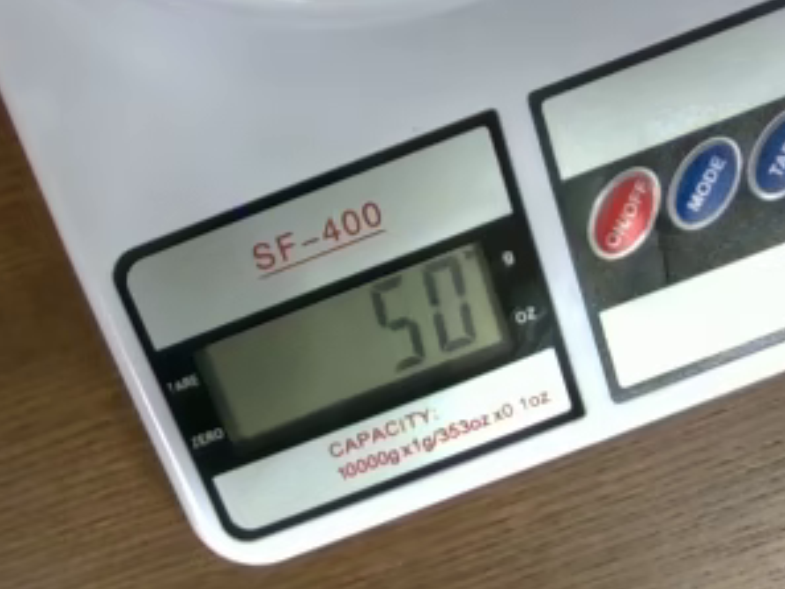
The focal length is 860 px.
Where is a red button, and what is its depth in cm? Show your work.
Position in the image: (625, 209)
Edges: (608, 260), (639, 168)
Size in the image = √((639 − 608)² + (260 − 168)²) = 97 px
Physical size ≈ 1.6 cm
Distance = focal length × physical size / size in the image = 860 × 1.6 / 97 = 14.2 cm
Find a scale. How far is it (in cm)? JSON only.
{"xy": [490, 186], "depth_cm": 14.5}
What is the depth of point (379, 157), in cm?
14.2
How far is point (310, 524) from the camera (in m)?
0.159
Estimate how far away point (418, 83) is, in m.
0.139
